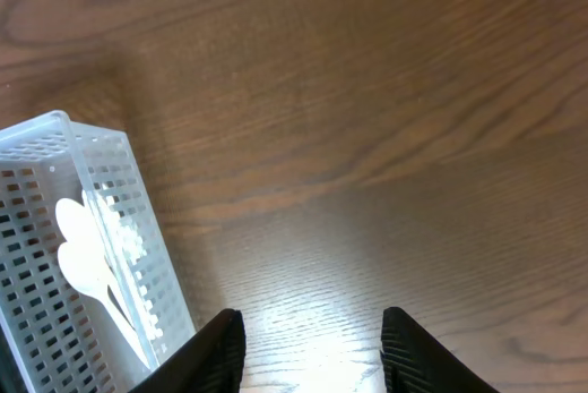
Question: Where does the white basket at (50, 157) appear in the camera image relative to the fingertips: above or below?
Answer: Above.

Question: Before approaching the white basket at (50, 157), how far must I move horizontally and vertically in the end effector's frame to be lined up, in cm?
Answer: 25.8 centimetres to the left, 4.0 centimetres down.

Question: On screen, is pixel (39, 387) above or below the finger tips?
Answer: Below.

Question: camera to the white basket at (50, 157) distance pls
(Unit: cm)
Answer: ~36.3 centimetres.

